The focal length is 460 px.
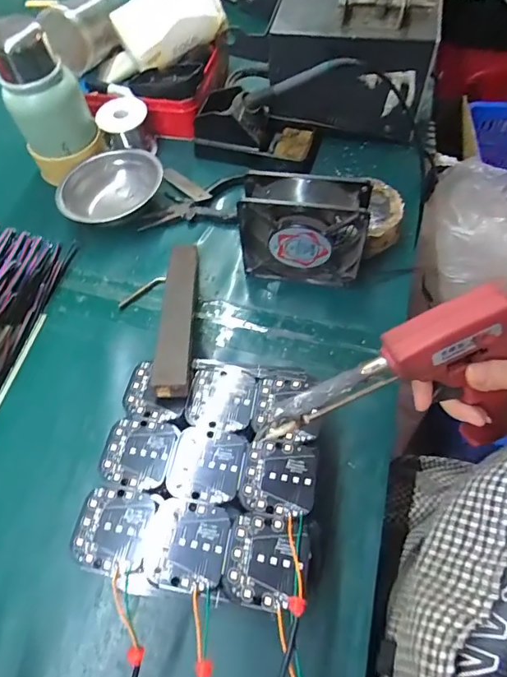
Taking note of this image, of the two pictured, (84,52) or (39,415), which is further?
(84,52)

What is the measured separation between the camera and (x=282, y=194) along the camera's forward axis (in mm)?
427

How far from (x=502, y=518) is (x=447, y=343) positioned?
10.1 centimetres

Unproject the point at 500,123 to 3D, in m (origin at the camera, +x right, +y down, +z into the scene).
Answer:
(0.650, -0.567, 1.189)

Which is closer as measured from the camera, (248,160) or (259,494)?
(259,494)

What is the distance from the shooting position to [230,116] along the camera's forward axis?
1.769ft

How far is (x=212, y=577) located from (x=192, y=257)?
1.052 feet

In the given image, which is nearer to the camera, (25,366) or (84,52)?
(25,366)

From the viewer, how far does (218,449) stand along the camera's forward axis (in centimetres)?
35.8

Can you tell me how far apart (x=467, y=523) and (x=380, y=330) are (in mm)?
226

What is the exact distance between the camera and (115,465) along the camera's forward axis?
0.353m

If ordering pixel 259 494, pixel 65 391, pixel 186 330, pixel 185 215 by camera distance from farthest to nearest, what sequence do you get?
1. pixel 185 215
2. pixel 65 391
3. pixel 186 330
4. pixel 259 494

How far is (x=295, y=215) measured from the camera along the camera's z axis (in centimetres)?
43.1

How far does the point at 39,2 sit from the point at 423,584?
1062 millimetres

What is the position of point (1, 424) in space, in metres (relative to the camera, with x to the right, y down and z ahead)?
(-0.248, 0.083, 0.450)

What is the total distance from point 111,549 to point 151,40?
59.2 cm

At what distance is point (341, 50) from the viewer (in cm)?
50.0

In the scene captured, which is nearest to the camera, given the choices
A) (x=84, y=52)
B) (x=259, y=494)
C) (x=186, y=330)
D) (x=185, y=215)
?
(x=259, y=494)

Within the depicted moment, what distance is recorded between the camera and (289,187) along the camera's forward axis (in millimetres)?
422

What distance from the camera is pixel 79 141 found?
0.544 m

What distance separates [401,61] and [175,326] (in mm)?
393

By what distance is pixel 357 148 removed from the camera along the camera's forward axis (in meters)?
0.592

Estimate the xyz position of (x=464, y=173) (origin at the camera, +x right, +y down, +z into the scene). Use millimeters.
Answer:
(326, -256, 703)
